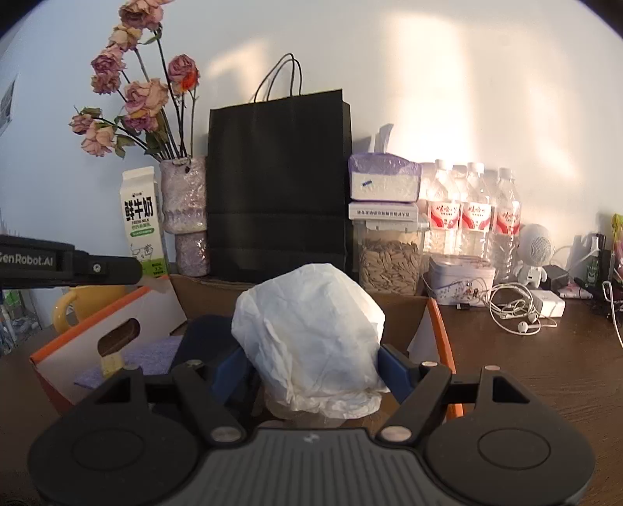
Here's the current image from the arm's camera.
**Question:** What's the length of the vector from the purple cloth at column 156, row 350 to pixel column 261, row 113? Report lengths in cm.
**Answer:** approximately 40.5 cm

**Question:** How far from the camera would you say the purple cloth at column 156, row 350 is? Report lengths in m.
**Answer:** approximately 0.226 m

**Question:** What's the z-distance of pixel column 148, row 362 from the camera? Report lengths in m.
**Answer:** approximately 0.210 m

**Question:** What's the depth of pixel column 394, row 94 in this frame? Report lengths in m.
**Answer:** approximately 0.443 m

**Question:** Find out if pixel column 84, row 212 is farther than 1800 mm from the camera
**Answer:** nope

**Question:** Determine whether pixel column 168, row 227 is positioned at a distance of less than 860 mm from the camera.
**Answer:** yep

